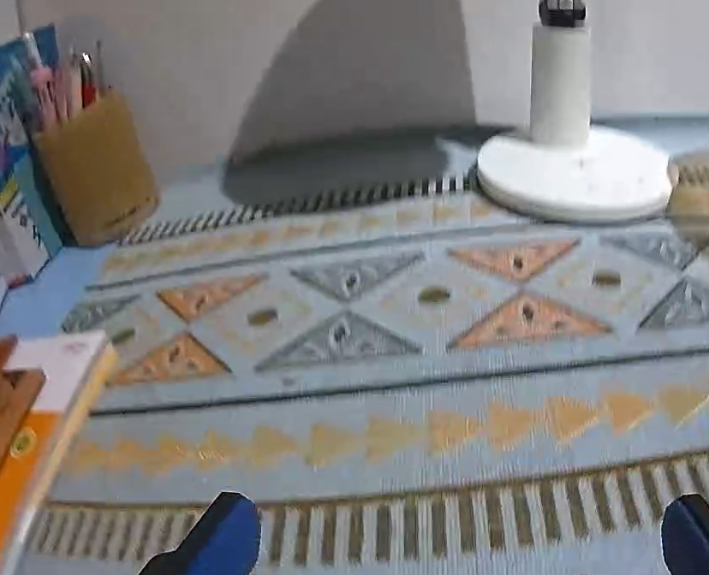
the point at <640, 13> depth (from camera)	374 mm
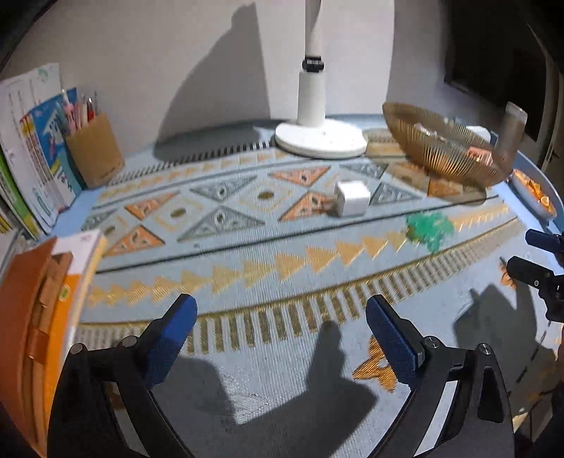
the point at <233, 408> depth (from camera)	97 mm
